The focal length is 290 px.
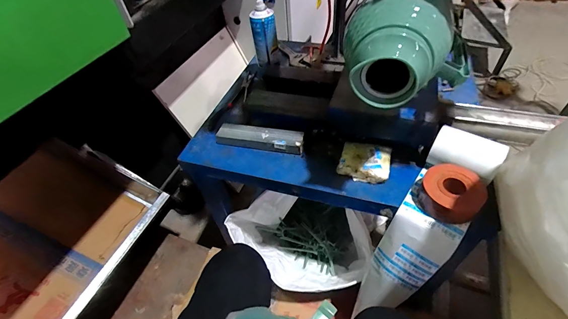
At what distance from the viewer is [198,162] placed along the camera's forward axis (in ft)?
2.150

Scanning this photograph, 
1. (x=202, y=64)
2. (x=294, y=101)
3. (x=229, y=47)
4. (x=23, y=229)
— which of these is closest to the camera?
(x=294, y=101)

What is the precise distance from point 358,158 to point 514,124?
302 mm

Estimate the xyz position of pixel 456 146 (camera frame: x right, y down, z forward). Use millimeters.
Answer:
(322, -25, 540)

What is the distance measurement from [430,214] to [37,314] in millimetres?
1079

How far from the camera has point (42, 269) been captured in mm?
934

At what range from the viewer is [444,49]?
372 mm

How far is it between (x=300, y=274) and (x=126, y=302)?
59.5 centimetres

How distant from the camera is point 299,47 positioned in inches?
38.82

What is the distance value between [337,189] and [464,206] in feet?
0.709

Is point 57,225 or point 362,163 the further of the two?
point 57,225

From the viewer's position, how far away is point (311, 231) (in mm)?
982

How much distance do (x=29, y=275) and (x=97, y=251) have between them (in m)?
0.207

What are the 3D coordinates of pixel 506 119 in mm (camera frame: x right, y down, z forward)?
(434, -78, 563)

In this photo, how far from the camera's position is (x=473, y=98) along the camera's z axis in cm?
74.9

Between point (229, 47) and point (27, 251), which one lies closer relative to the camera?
point (27, 251)

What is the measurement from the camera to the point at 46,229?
962 millimetres

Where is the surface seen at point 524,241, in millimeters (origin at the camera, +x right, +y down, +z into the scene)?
(344, 117, 415)

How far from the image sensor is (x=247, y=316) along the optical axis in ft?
1.068

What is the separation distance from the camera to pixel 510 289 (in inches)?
18.98

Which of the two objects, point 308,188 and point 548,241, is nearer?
point 548,241

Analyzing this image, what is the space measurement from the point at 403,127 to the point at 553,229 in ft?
0.901

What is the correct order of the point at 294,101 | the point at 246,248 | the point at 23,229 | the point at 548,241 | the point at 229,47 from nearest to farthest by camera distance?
the point at 548,241 → the point at 246,248 → the point at 294,101 → the point at 23,229 → the point at 229,47
